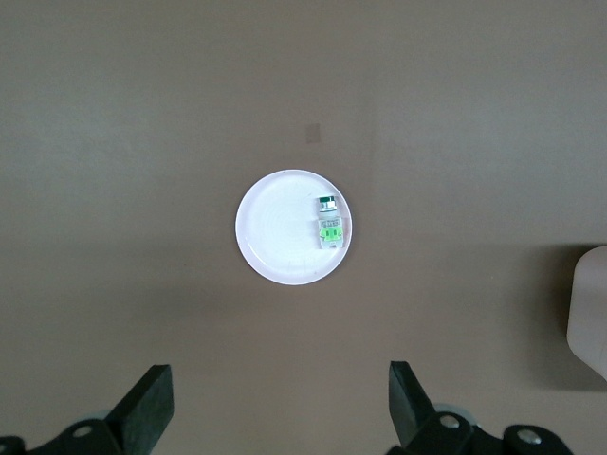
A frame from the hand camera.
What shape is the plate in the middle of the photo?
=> The plate is round.
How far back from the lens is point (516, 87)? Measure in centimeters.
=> about 57.1 cm
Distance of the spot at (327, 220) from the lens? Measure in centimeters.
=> about 57.4 cm
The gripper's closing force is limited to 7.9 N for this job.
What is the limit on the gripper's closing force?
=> 7.9 N
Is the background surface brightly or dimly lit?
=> Rather dimly lit
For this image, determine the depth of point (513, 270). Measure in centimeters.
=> about 60.6 cm
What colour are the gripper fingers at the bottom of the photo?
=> Black or very dark
